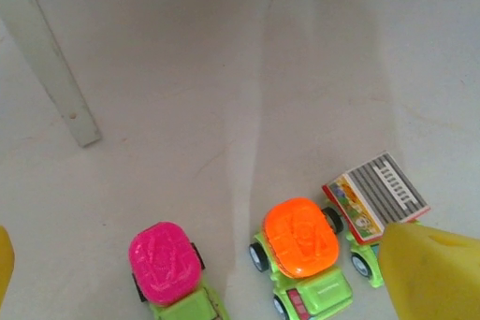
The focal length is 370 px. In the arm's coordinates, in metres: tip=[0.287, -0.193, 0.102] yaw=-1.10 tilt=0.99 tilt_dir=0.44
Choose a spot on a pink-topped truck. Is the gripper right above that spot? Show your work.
Pink-topped truck: pixel (165, 266)
Spot straight below the gripper: (187, 271)
Error right in the picture ≈ -0.009 m
Error up in the picture ≈ 0.001 m
Picture right, in the arm's axes = (cos(yaw), sin(yaw)) = (cos(-1.10), sin(-1.10)) = (0.454, -0.891)
Picture up, in the arm's axes = (-sin(yaw), cos(yaw)) = (0.891, 0.454)
Move = error right * picture right + error up * picture up = -0.009 * (0.454, -0.891) + 0.001 * (0.891, 0.454) = (-0.003, 0.008) m
New position = tip + move = (0.287, -0.193) + (-0.003, 0.008) = (0.284, -0.185) m
Length of the move = sqrt((-0.003)^2 + 0.008^2) = 0.009 m
Lined up (within 0.02 m)? 0.009 < 0.02, so yes
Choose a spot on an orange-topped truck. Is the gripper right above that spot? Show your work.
Orange-topped truck: pixel (300, 242)
Spot straight below the gripper: (187, 271)
Error right in the picture ≈ 0.044 m
Error up in the picture ≈ 0.010 m
Picture right, in the arm's axes = (cos(yaw), sin(yaw)) = (cos(-1.10), sin(-1.10)) = (0.454, -0.891)
Picture up, in the arm's axes = (-sin(yaw), cos(yaw)) = (0.891, 0.454)
Move = error right * picture right + error up * picture up = 0.044 * (0.454, -0.891) + 0.010 * (0.891, 0.454) = (0.029, -0.035) m
New position = tip + move = (0.287, -0.193) + (0.029, -0.035) = (0.316, -0.228) m
Length of the move = sqrt(0.029^2 + (-0.035)^2) = 0.045 m
Lined up (within 0.02 m)? 0.045 >= 0.02, so no
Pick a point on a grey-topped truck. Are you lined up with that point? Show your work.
Grey-topped truck: pixel (375, 200)
Spot straight below the gripper: (187, 271)
Error right in the picture ≈ 0.078 m
Error up in the picture ≈ 0.027 m
Picture right, in the arm's axes = (cos(yaw), sin(yaw)) = (cos(-1.10), sin(-1.10)) = (0.454, -0.891)
Picture up, in the arm's axes = (-sin(yaw), cos(yaw)) = (0.891, 0.454)
Move = error right * picture right + error up * picture up = 0.078 * (0.454, -0.891) + 0.027 * (0.891, 0.454) = (0.059, -0.057) m
New position = tip + move = (0.287, -0.193) + (0.059, -0.057) = (0.346, -0.250) m
Length of the move = sqrt(0.059^2 + (-0.057)^2) = 0.082 m
Lined up (within 0.02 m)? 0.082 >= 0.02, so no
